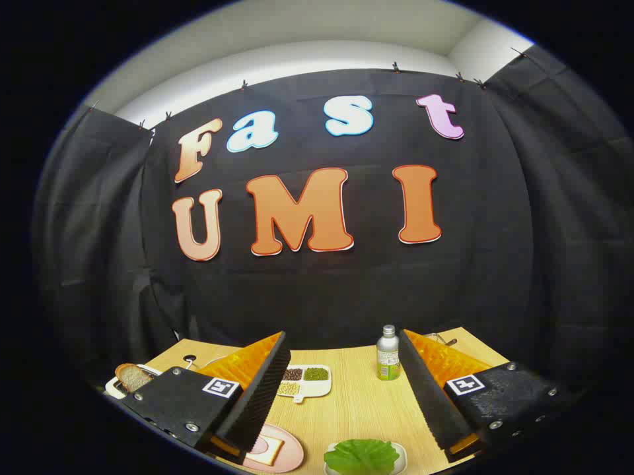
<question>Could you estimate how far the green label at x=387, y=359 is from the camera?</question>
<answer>Approx. 38.8 cm.</answer>
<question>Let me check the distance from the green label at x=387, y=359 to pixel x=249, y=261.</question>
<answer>Approx. 59.0 cm.</answer>
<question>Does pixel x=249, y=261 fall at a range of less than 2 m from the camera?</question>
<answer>Yes.</answer>
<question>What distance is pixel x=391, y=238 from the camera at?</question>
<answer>Approx. 67.2 cm.</answer>
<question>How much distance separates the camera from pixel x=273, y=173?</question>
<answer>Approx. 73.1 cm.</answer>
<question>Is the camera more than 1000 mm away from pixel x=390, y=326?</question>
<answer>No.</answer>
